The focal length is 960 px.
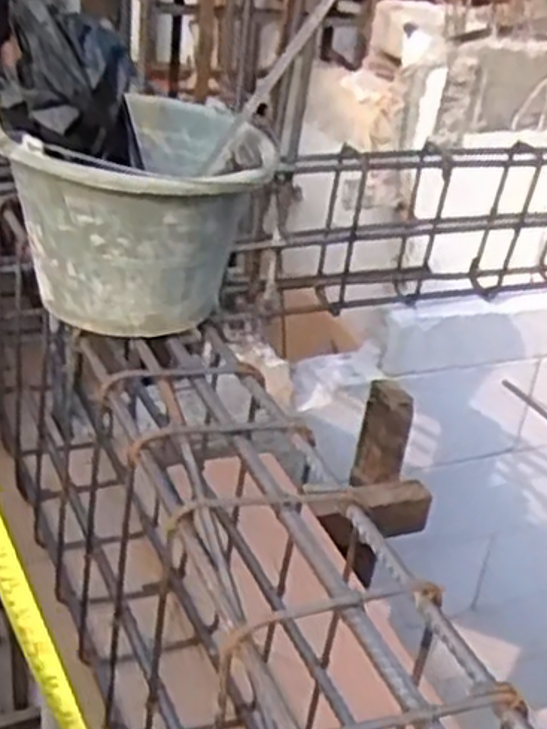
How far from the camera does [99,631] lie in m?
1.034

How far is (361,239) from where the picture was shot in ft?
4.852

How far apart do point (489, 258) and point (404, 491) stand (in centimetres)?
51.1

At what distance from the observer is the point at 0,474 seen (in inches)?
49.81

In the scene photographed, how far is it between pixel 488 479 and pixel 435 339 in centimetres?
36.6

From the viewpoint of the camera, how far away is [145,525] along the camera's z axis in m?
1.188

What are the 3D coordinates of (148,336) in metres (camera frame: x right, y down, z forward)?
(-0.115, -0.025, 0.894)

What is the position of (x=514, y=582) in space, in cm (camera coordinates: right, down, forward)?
(52.1, 46.9, 203.7)

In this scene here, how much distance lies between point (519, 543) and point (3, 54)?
1.330 meters

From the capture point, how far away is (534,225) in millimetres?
1641

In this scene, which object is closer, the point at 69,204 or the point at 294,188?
the point at 69,204

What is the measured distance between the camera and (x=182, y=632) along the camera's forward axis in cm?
102.9

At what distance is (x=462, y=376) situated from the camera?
164.9 centimetres

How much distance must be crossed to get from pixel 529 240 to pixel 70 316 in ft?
3.284

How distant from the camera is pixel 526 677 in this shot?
2.201 m

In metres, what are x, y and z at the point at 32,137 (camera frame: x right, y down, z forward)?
(-0.193, -0.180, 0.789)

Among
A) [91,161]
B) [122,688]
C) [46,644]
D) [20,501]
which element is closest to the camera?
[46,644]

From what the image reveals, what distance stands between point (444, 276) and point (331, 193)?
10.53 inches

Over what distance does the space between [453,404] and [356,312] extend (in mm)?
268

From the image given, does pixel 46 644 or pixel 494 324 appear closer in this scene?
pixel 46 644

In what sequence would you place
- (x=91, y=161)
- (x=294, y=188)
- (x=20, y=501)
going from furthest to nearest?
(x=294, y=188), (x=20, y=501), (x=91, y=161)

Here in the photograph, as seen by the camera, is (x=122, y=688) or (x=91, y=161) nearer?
(x=91, y=161)

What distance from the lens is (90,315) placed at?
2.859 feet
